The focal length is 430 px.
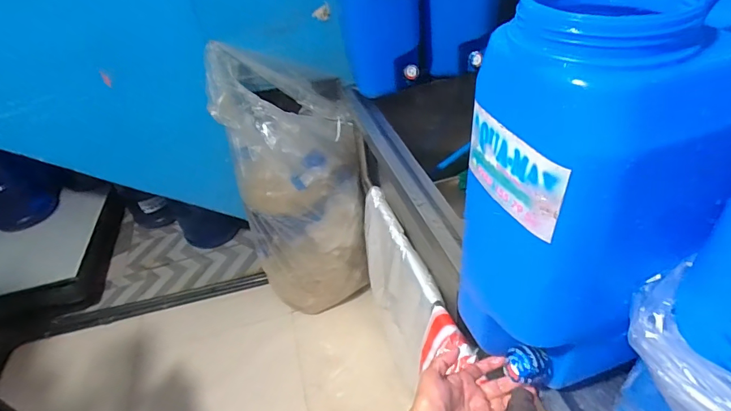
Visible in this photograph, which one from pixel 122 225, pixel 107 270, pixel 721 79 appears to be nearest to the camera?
pixel 721 79

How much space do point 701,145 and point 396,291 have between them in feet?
3.302

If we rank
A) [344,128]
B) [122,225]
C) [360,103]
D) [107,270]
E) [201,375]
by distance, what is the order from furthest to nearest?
[122,225] → [107,270] → [201,375] → [344,128] → [360,103]

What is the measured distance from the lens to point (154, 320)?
177.0 cm

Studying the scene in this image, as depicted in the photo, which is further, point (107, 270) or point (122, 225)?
point (122, 225)

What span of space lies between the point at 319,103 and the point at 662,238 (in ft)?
3.696

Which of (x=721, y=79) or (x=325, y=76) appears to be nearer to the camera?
(x=721, y=79)

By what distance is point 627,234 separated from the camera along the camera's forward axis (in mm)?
323

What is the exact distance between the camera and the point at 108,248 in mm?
2014

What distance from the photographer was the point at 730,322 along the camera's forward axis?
0.284 meters

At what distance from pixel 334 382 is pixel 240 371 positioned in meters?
0.386

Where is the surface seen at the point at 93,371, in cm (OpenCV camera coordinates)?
(-101.6, 62.1, 159.1)

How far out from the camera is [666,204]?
31.3cm

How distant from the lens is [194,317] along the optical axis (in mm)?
1770

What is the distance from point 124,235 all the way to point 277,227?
127.5 centimetres

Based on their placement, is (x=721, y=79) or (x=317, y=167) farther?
(x=317, y=167)

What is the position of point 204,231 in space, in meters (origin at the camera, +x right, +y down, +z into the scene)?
(-0.770, 0.126, 2.037)

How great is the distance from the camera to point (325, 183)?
1278 millimetres

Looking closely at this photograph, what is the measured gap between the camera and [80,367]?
1601mm

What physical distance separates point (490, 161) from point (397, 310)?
95.1 centimetres

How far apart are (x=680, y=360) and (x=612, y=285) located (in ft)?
0.252

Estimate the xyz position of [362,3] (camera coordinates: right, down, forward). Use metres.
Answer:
(-0.006, -0.475, 1.002)

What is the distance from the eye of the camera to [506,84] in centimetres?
32.4
